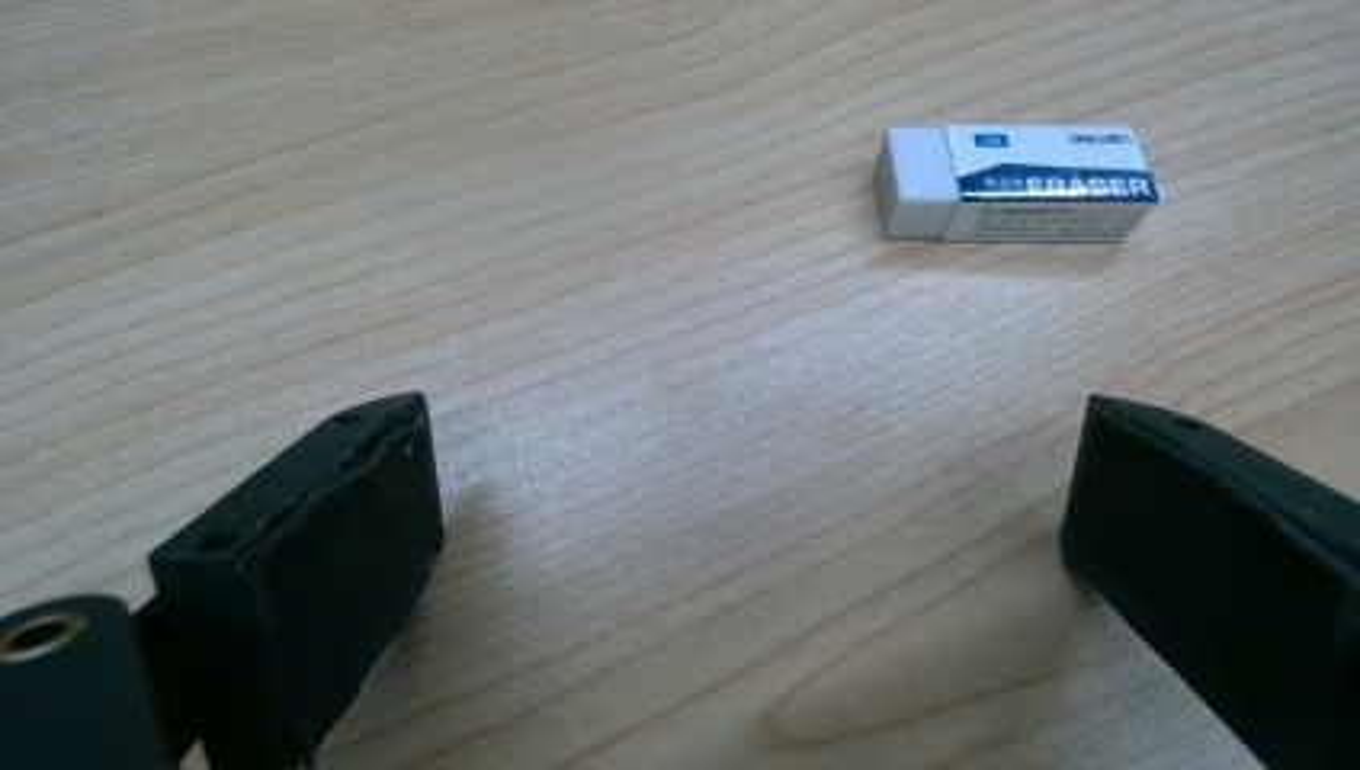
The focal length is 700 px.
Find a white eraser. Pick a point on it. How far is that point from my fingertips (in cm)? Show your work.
Where the fingertips would meet: at (739, 431), depth: about 11.4 cm
White eraser: at (979, 184), depth: about 11.5 cm
Forward = object depth - fingertip depth = 11.5 - 11.4 = 0.1 cm
Right of the fingertips: about 4.0 cm
Down from the fingertips: about -4.1 cm
Distance = sqrt(forward^2 + right^2 + down^2) = sqrt(0.1^2 + 4.0^2 + (-4.1)^2) = 5.7 cm
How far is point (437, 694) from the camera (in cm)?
9.1
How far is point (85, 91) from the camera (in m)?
0.142
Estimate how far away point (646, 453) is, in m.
0.106
